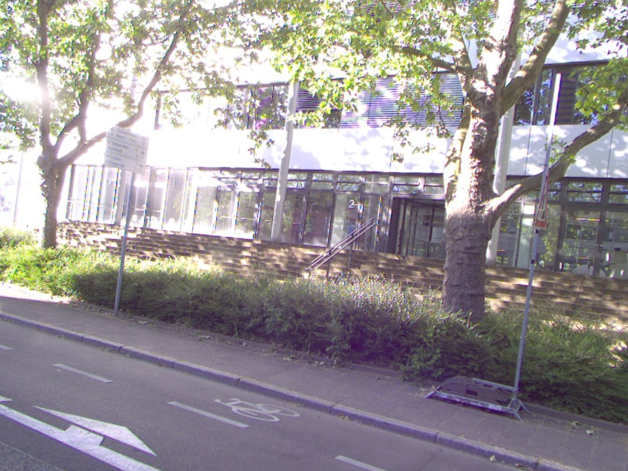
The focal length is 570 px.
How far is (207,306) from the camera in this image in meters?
10.5

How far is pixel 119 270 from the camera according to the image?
40.4 feet

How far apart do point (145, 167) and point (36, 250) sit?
4.30 m

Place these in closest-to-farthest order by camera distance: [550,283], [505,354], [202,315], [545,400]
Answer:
[545,400] → [505,354] → [202,315] → [550,283]

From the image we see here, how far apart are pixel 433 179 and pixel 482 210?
60.9 ft

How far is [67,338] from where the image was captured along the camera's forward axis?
353 inches

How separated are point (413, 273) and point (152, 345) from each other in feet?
30.9

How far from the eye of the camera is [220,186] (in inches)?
1069

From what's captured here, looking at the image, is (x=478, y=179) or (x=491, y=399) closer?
(x=491, y=399)

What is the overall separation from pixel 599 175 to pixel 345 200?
9.62 metres

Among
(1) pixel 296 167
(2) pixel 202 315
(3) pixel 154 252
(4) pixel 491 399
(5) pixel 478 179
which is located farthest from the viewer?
(1) pixel 296 167

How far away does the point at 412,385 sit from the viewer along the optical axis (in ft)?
26.5

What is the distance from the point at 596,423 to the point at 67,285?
10291mm

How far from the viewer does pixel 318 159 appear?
24.4m

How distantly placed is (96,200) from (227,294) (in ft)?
80.5

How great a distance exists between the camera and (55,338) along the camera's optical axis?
8983mm

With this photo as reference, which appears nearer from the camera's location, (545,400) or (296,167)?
(545,400)

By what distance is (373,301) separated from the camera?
356 inches

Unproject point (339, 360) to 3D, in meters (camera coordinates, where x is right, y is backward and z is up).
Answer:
(0.38, -8.75, -1.86)

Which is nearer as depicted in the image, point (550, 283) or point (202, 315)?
point (202, 315)

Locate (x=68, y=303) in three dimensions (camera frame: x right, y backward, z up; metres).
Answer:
(-5.26, -12.03, -1.40)

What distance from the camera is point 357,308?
29.1ft

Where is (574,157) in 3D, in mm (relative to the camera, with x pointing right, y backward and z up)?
(3892, -8868, 1107)
